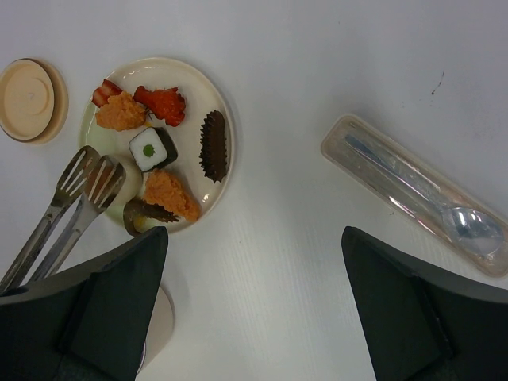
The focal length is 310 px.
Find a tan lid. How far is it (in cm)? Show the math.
Pixel: (27, 95)
Endpoints: (26, 59), (26, 140)
Size in pixels = 140 - 59 = 81 px
Physical size ≈ 10.5 cm
Distance from the camera = focal length · physical size / size in pixels = 310 · 10.5 / 81 = 40.2 cm
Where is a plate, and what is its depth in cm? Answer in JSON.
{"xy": [154, 73], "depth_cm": 36.4}
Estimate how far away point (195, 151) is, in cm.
35.4
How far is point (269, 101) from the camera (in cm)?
33.6
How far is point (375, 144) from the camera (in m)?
0.307
